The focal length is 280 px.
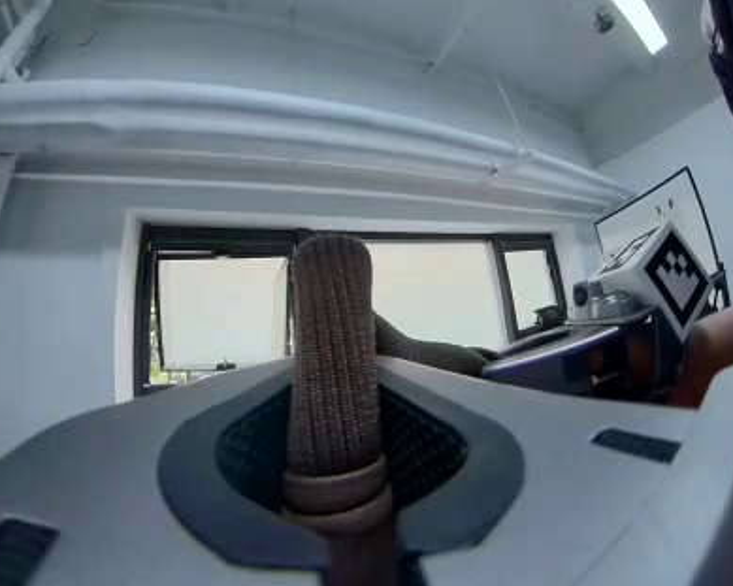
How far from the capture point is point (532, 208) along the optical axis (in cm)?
233.7

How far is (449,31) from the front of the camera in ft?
5.444

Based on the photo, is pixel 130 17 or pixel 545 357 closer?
pixel 545 357

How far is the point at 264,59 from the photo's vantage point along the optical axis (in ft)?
4.216

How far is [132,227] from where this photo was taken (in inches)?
44.25

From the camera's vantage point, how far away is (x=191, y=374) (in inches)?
64.70

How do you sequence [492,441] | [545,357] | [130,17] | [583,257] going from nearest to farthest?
1. [492,441]
2. [545,357]
3. [130,17]
4. [583,257]

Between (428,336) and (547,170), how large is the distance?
144.3cm

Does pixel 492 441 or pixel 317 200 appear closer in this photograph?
pixel 492 441

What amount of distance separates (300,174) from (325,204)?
0.219 m

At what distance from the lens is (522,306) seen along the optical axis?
2.594 m

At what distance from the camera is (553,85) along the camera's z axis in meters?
2.424

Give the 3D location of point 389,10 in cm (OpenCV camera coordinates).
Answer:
(24.1, -205.9, 145.6)

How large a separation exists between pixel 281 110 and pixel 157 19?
1.421 m

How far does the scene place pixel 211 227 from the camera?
1.467 m

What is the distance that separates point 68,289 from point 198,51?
4.937 ft

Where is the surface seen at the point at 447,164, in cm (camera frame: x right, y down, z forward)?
(47.7, -70.5, 148.1)

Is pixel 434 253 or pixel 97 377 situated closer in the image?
pixel 97 377

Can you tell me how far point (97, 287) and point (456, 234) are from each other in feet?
7.939

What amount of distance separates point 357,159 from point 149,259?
4.131 feet

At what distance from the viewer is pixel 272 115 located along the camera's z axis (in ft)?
2.833

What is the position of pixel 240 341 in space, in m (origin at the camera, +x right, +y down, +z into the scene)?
(-0.804, 0.344, 1.768)

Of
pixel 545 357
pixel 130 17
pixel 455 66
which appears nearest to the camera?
pixel 545 357
